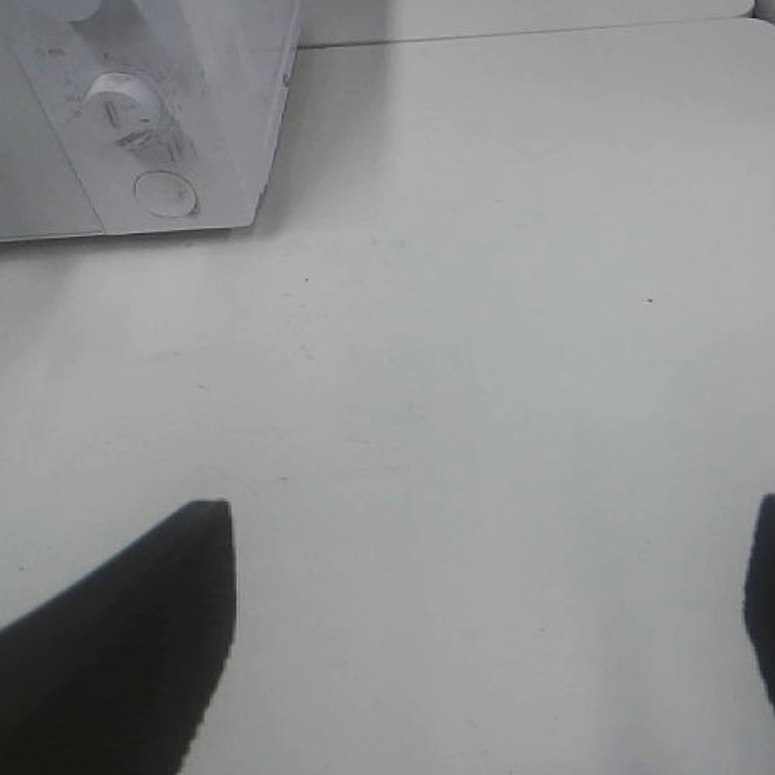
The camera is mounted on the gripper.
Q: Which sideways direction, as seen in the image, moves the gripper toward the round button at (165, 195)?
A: left
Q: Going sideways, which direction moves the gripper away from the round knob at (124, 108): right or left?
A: right
